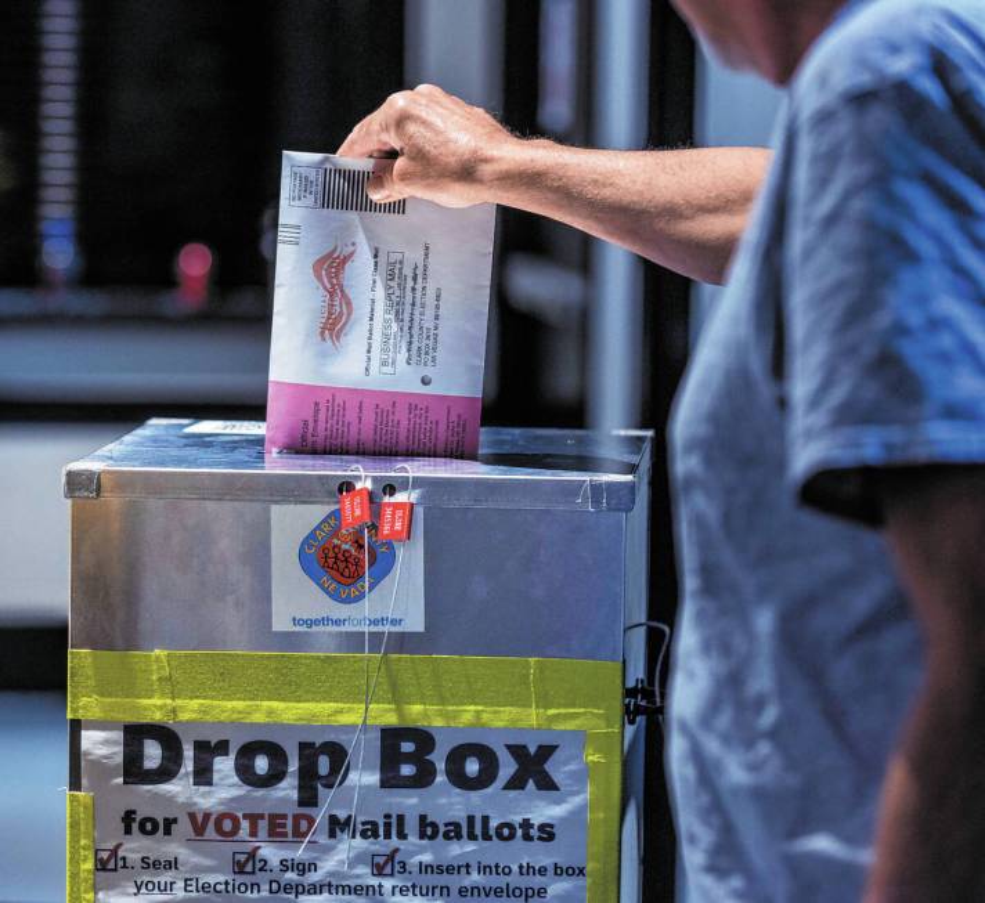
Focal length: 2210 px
Looking through the camera, the spot at x=935, y=531 is about 1.1 metres away.
The estimated depth of the yellow tape strip @ x=392, y=707 from the camera is 1.7 metres.
The camera sees the metal drop box at a depth of 1.7 metres.
